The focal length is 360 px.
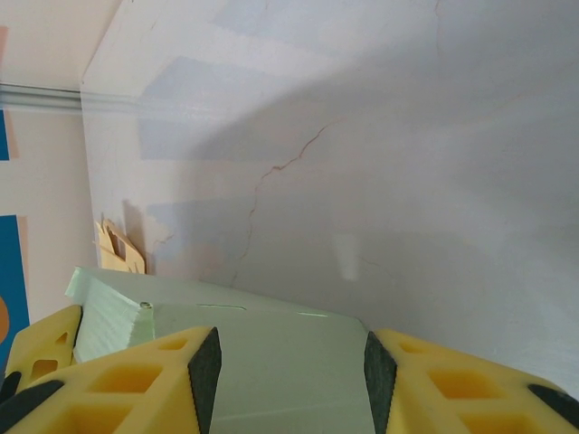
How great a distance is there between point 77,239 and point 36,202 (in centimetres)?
10.5

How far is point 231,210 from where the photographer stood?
25.9 centimetres

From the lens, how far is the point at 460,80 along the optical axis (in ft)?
0.40

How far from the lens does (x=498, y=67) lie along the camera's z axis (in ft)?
0.36

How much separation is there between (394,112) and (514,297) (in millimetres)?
80

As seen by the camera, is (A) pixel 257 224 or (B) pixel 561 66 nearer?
(B) pixel 561 66

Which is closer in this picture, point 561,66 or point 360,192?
point 561,66

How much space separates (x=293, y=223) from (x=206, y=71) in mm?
146

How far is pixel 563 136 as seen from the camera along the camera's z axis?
0.10m

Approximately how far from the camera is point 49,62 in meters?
0.59

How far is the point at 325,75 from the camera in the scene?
0.562 feet

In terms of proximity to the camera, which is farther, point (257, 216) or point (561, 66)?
point (257, 216)

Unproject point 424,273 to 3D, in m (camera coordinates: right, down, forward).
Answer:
(0.054, 0.022, 0.139)

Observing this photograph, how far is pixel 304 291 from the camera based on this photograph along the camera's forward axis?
20.1 centimetres

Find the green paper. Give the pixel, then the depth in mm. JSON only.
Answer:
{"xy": [226, 316], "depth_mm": 144}

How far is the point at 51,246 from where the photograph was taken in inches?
28.91

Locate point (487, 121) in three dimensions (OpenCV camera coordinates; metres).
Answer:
(0.065, -0.031, 0.116)

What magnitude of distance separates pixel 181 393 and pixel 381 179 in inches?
4.54
